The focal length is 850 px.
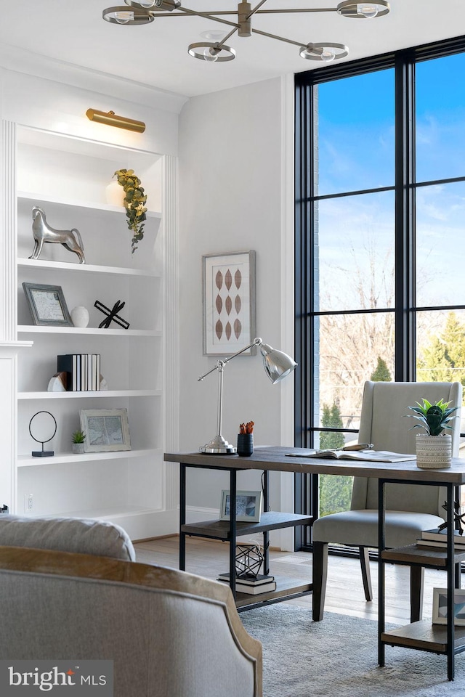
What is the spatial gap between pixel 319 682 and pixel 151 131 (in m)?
4.13

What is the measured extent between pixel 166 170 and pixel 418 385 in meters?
2.84

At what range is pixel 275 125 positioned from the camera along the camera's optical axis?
564cm

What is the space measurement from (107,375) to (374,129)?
2519mm

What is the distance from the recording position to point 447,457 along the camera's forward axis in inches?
125

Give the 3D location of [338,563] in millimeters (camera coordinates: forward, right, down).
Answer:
(5125, 638, 1288)

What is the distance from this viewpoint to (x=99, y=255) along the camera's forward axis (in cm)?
611

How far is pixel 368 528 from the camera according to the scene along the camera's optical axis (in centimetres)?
359

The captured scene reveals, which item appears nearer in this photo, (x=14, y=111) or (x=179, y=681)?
(x=179, y=681)

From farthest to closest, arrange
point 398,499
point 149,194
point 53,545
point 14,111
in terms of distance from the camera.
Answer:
point 149,194
point 14,111
point 398,499
point 53,545

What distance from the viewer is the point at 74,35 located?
4891 mm

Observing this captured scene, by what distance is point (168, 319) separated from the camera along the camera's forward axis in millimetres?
6086

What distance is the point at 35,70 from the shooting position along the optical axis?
5.30 meters

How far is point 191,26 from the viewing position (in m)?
4.75

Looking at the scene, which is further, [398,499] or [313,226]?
[313,226]

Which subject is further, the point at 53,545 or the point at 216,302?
the point at 216,302

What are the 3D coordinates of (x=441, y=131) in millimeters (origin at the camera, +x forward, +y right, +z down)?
(5016, 1226, -1277)

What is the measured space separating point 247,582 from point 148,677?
7.61ft

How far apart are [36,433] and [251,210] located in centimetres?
206

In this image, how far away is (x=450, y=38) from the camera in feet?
16.2

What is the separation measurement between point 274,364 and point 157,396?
2400 mm

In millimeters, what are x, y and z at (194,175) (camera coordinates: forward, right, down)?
(6094, -272, -1236)

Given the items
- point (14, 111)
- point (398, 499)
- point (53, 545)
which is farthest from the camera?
point (14, 111)
